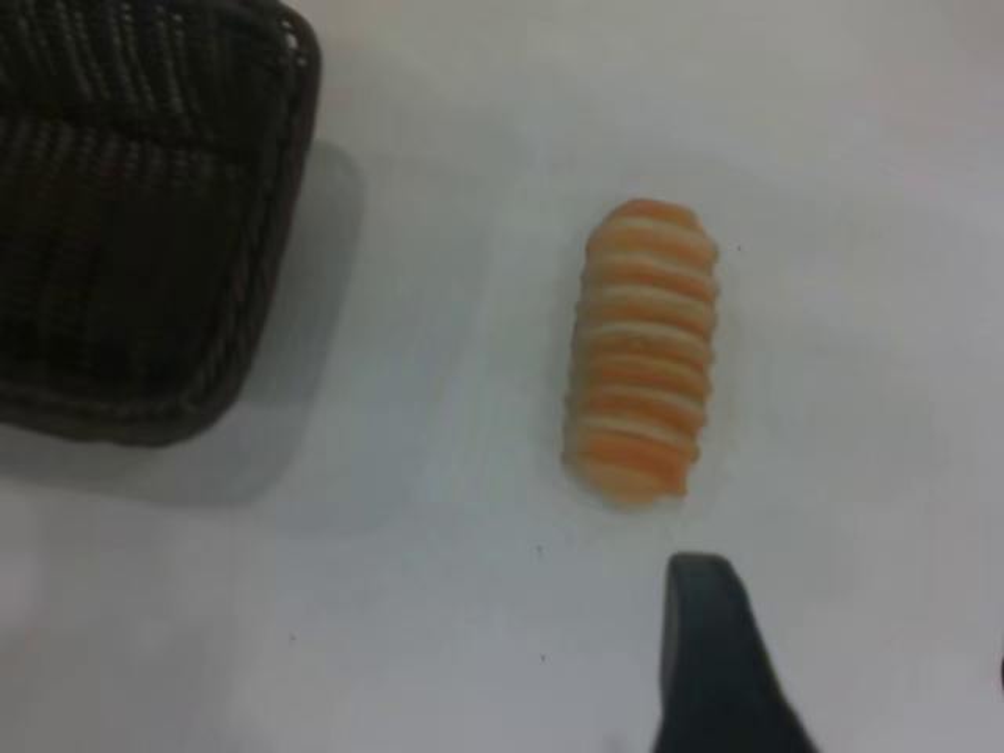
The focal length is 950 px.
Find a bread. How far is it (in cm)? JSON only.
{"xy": [643, 353], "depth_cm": 41.3}
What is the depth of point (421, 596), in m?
0.41
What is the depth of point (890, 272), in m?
0.48
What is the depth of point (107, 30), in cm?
41.5
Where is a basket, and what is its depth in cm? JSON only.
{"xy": [159, 116], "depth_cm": 45.0}
